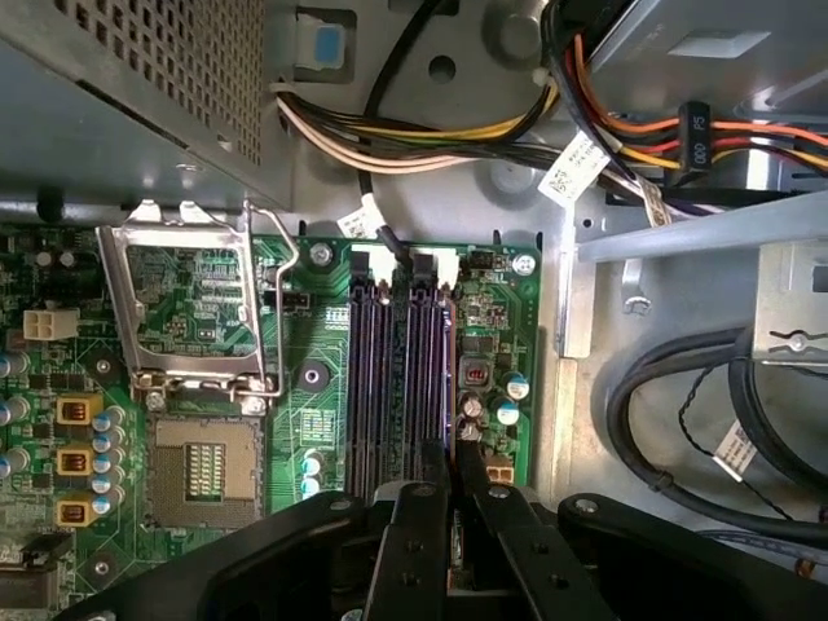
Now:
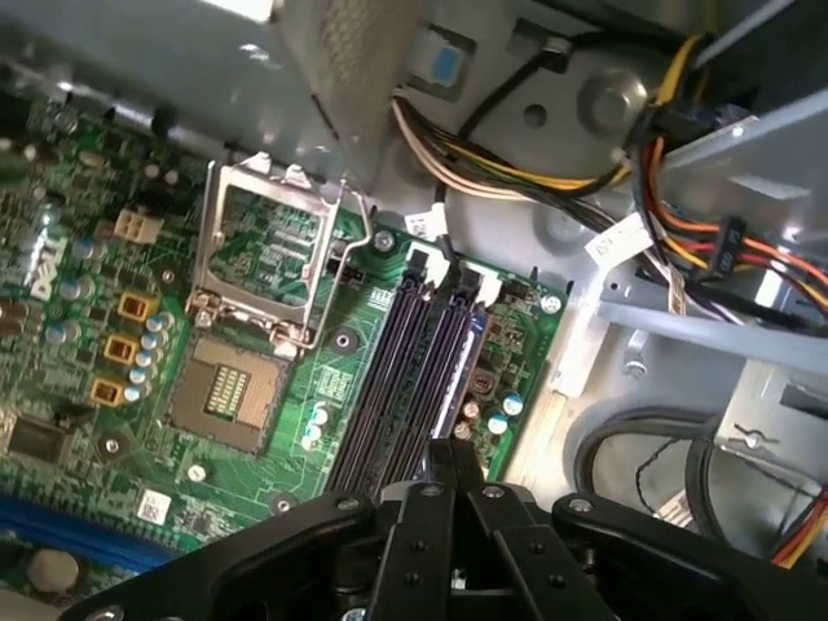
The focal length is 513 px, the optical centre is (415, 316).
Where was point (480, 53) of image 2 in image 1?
[361, 22]
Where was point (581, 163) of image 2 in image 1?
[508, 103]
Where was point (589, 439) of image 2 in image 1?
[615, 397]
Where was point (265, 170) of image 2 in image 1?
[157, 217]
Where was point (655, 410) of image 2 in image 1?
[677, 344]
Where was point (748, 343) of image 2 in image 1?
[752, 227]
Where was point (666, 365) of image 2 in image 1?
[672, 289]
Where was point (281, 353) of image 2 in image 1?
[249, 411]
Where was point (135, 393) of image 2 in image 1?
[105, 504]
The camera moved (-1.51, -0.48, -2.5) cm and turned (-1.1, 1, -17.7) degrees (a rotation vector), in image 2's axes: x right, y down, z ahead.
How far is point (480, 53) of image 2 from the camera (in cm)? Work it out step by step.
Same point in image 1: (361, 22)
Lens distortion: small
Corrected for the turn = (361, 22) rotated by (1.1, -1, 17.7) degrees = (446, 5)
Disparity in y = 5 - 53 = -48 px
Pixels from centre = 5 - 316 = -311 px
Depth = (focal length * move down - pixels from centre * move ahead) / disparity = (513 * (-0.48) - (-311) * (-2.5)) / (-48) = (-246.24 - 777.5) / (-48) = -1023.74 / (-48) = 21.3 cm
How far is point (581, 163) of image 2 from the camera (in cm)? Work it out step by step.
Same point in image 1: (508, 103)
Lens distortion: small
Corrected for the turn = (508, 103) rotated by (1.1, -1, 17.7) degrees = (562, 130)
Disparity in y = 130 - 163 = -33 px
Pixels from centre = 130 - 316 = -186 px
Depth = (focal length * move down - pixels from centre * move ahead) / disparity = (513 * (-0.48) - (-186) * (-2.5)) / (-33) = (-246.24 - 465) / (-33) = -711.24 / (-33) = 21.6 cm
